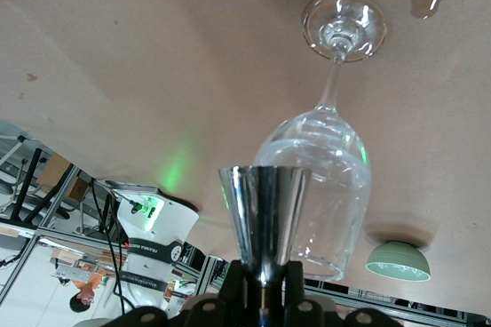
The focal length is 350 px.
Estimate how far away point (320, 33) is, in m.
0.289
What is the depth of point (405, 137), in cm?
39.7
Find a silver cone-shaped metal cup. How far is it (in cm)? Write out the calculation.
Pixel: (263, 195)
Edge pixels: (265, 167), (265, 286)
Span in pixels = 286 - 167 = 119 px
True span ~ 4.8 cm
Distance = focal length * true span / span in pixels = 350 * 4.8 / 119 = 14.1 cm
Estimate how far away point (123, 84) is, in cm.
43.8
